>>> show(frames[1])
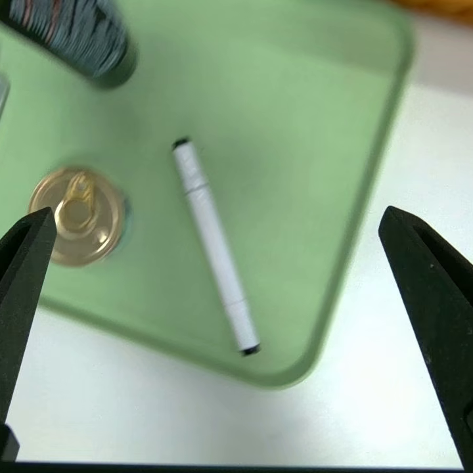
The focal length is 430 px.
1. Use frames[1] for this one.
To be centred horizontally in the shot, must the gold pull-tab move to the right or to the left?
right
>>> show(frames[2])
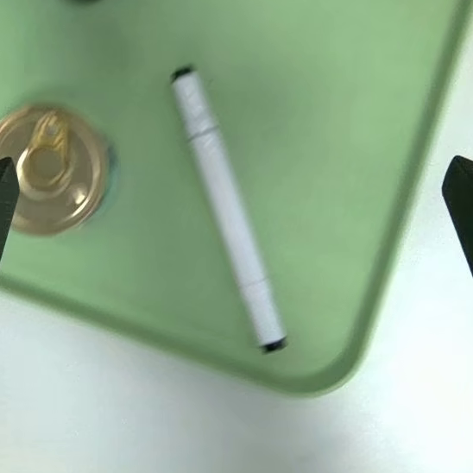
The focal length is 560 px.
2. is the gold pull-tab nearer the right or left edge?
left
